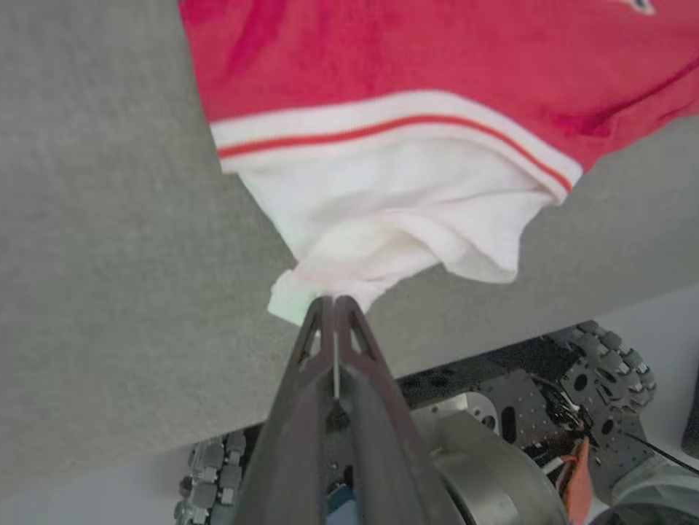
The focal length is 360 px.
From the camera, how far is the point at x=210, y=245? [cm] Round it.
Approximately 14cm.
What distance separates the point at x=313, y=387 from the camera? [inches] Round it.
Approximately 3in.
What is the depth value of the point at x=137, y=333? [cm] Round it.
Approximately 14cm.
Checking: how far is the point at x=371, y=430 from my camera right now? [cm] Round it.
Approximately 6cm.
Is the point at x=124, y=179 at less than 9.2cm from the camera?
Nope.
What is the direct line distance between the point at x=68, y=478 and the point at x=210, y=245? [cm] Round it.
Approximately 13cm.
